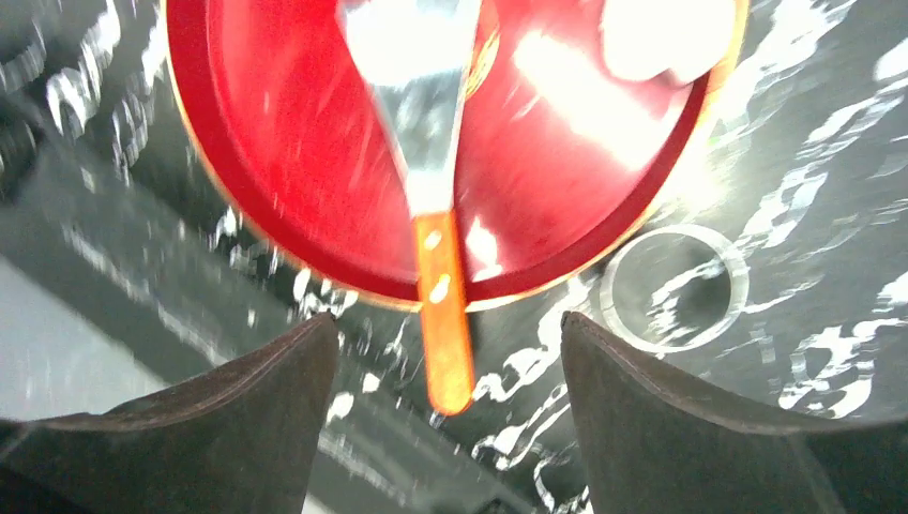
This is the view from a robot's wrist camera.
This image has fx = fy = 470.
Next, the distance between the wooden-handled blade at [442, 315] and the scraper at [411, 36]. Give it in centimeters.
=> Around 15.9cm.
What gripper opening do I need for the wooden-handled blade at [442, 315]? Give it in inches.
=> About 1.0in.
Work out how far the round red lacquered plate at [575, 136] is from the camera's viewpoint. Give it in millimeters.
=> Its depth is about 267mm.
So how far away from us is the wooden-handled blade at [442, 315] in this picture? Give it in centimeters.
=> It's 26.2cm away.
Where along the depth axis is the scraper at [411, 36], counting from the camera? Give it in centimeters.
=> It's about 26.4cm away.
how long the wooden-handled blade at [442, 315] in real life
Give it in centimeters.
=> Estimated 11.4cm.
